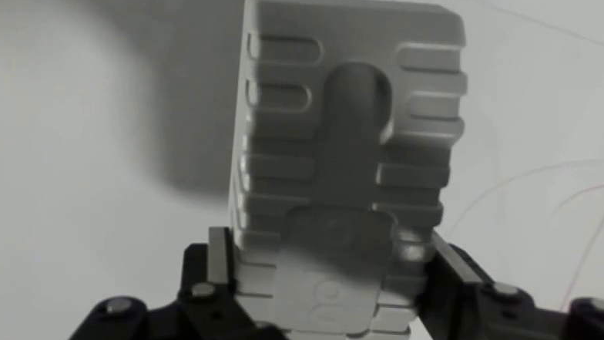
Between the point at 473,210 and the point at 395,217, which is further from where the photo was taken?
the point at 473,210

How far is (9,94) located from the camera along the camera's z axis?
0.287 meters

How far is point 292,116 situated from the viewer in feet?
0.450

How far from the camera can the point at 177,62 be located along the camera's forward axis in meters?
0.294

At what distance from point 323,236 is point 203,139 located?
0.546 ft

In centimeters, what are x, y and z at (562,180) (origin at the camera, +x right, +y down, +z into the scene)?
(13.5, 0.6, 31.8)

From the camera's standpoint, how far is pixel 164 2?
28.9cm

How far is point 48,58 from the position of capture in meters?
0.287

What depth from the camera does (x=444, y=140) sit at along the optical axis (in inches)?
5.74

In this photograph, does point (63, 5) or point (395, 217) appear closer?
point (395, 217)

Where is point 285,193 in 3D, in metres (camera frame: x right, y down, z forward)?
(-0.004, 0.006, 0.144)

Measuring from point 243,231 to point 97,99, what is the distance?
0.599 feet

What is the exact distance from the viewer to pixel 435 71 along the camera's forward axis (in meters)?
0.141

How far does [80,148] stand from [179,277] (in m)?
0.091

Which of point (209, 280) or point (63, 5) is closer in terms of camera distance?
point (209, 280)

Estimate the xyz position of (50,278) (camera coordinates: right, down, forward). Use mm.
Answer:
(-144, 62, 307)

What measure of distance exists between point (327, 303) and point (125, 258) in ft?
0.614

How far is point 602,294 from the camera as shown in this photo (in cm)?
33.1

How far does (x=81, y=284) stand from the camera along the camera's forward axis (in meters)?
0.309

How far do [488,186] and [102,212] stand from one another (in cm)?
21.0

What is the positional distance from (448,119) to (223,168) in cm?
17.8
